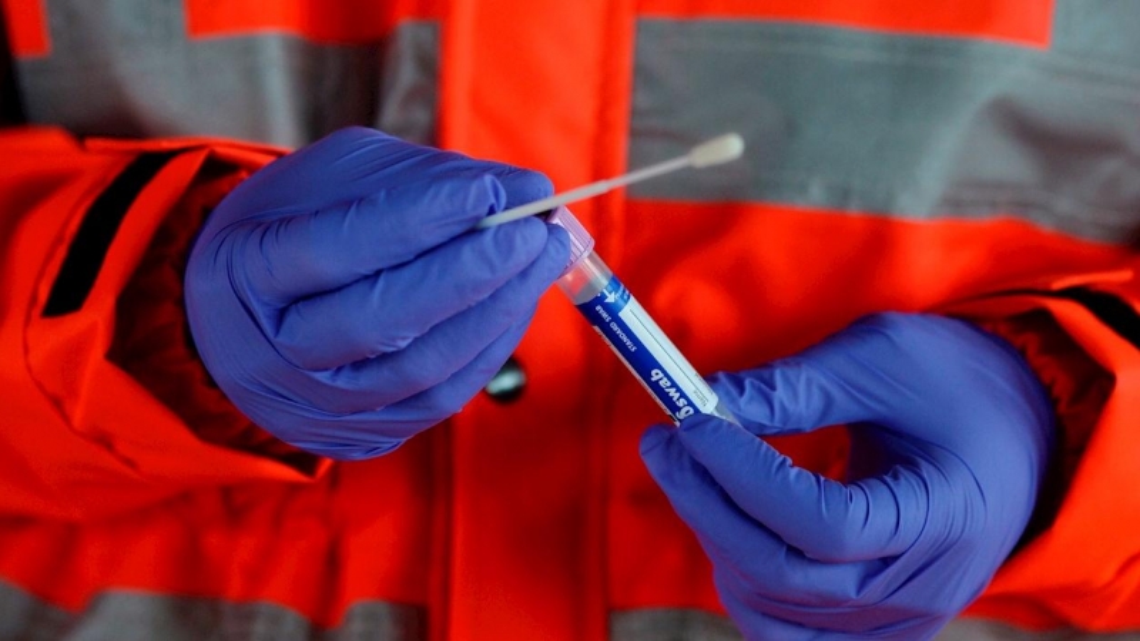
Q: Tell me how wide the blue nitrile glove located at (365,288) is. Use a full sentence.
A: The real width of the blue nitrile glove located at (365,288) is roughly 9.0 centimeters.
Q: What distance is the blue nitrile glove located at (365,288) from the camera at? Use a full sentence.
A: Measured from the camera, the blue nitrile glove located at (365,288) is 43.4 centimeters away.
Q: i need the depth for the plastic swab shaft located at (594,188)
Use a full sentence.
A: The distance from the camera to the plastic swab shaft located at (594,188) is 39.6 centimeters.
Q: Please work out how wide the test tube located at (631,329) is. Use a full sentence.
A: The estimated width of the test tube located at (631,329) is 1.5 centimeters.
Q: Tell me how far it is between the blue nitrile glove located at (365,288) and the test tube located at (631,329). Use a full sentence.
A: In the real scene, the blue nitrile glove located at (365,288) and the test tube located at (631,329) are separated by 8.1 centimeters, point to point.
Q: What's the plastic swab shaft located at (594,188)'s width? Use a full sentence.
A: Width-wise, the plastic swab shaft located at (594,188) comes in at 0.2 centimeters.
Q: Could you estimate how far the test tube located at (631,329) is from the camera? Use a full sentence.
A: The test tube located at (631,329) has a depth from the camera of 45.3 centimeters.
